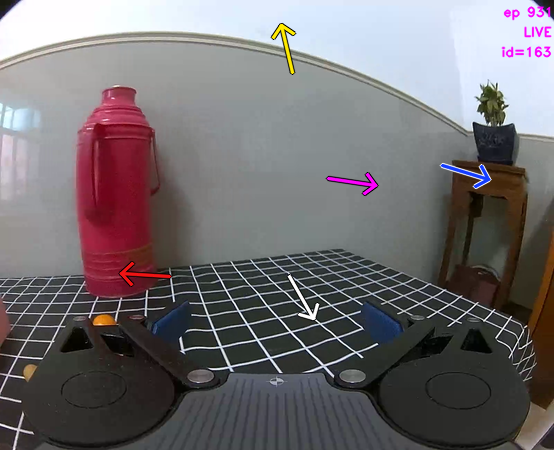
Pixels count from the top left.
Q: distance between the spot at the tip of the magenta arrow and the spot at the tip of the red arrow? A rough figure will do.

29 inches

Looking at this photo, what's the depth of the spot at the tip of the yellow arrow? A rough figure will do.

22 inches

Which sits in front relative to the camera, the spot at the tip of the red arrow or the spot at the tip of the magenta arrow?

the spot at the tip of the red arrow

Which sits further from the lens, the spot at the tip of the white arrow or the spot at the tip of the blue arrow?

the spot at the tip of the blue arrow

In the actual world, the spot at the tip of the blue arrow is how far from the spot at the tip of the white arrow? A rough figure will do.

34 inches

